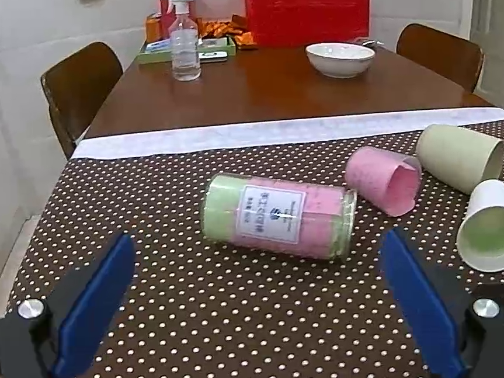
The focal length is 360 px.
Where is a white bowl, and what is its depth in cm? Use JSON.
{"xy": [335, 59], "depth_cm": 78.3}
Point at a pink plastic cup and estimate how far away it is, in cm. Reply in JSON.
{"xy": [387, 179], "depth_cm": 34.7}
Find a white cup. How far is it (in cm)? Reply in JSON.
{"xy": [494, 233], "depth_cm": 29.8}
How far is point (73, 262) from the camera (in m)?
0.309
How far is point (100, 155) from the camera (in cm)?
50.7
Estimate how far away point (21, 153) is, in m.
1.322
